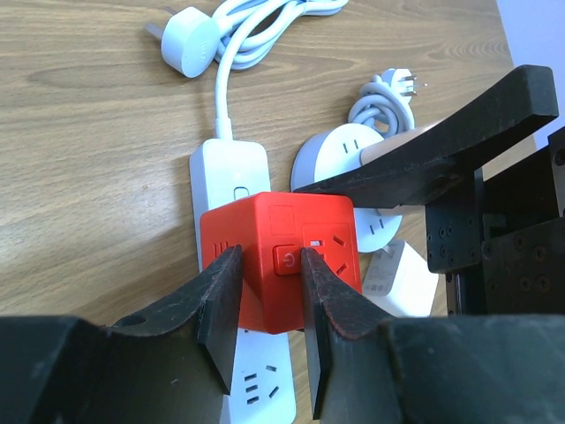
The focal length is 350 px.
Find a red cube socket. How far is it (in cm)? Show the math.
Location: (271, 224)
Edges: (273, 193), (288, 331)
Apparent size = √((288 - 273)² + (331 - 193)²) = 139 px
True size ≈ 5.8 cm
Depth = focal length × true size / apparent size = 350 × 5.8 / 139 = 14.6 cm
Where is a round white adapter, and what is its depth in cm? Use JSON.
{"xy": [330, 154], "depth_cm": 24.9}
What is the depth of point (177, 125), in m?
0.216
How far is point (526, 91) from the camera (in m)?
0.109
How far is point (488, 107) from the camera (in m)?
0.122
